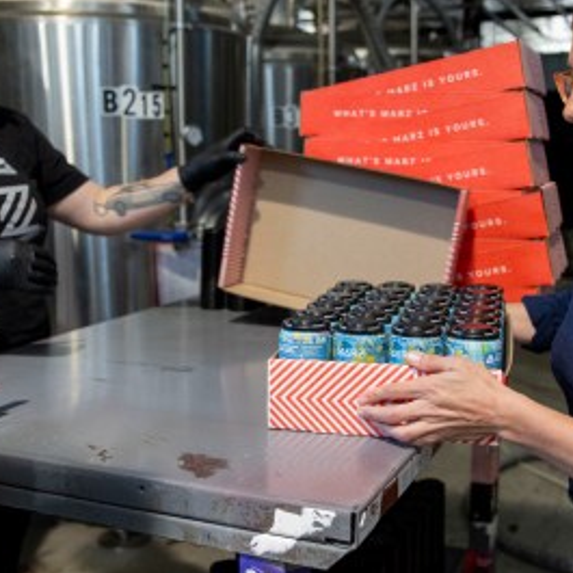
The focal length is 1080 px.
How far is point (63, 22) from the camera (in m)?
3.21
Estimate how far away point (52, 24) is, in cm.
320.6
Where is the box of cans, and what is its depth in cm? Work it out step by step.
Position in the image: (375, 347)
Opposite edges: (269, 388), (502, 299)
Span in pixels = √((502 − 269)² + (388 − 299)²) = 249 px
Real span ≈ 36.2 cm
Distance from the camera = focal length × real span / span in pixels = 1080 × 36.2 / 249 = 157.0 cm
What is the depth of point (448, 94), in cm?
219.5
